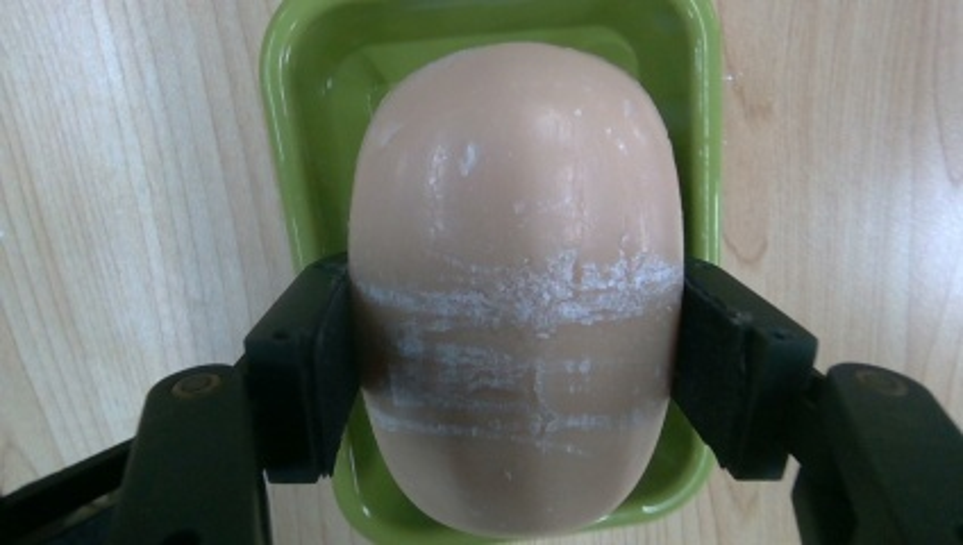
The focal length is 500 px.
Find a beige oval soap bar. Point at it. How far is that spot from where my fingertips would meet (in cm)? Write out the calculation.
Where the fingertips would meet: at (519, 300), depth ≈ 11.2 cm
Beige oval soap bar: at (516, 235), depth ≈ 6.4 cm
Ahead = object depth - fingertip depth = 6.4 - 11.2 = -4.8 cm
Right of the fingertips ≈ -0.4 cm
Down from the fingertips ≈ -1.1 cm
Total distance = √(ahead² + right² + down²) = √((-4.8)² + (-0.4)² + (-1.1)²) = 4.9 cm
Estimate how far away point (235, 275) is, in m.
0.134
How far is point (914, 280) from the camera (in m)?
0.147
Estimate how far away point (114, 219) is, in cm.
12.9
